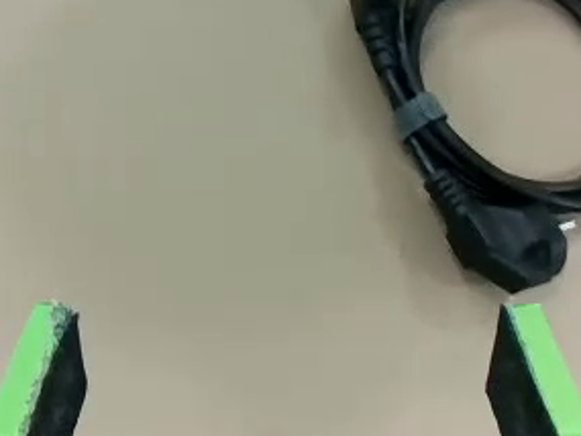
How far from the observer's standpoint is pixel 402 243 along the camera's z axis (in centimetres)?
31.3

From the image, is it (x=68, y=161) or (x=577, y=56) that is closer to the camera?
(x=68, y=161)

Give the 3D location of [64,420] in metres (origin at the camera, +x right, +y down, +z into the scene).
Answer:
(-0.038, 0.036, 0.120)

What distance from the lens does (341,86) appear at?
1.066 ft

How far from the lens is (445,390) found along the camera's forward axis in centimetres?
30.2

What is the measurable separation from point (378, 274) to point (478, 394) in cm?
6.8

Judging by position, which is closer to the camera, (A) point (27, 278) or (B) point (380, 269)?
(A) point (27, 278)

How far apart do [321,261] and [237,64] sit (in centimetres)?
9.4

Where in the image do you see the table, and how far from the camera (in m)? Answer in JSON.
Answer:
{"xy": [54, 104], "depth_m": 0.298}

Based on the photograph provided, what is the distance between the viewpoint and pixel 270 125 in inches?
12.37

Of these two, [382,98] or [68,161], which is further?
[382,98]

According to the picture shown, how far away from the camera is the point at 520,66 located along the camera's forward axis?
347 mm

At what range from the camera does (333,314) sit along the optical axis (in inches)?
11.83

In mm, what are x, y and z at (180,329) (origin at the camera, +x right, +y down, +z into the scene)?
(-43, 44, 287)

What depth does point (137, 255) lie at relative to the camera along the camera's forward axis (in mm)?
291

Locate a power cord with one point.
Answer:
(410, 117)

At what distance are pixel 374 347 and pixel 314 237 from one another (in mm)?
52

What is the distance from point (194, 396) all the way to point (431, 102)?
15.3 centimetres

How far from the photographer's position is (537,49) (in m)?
0.352
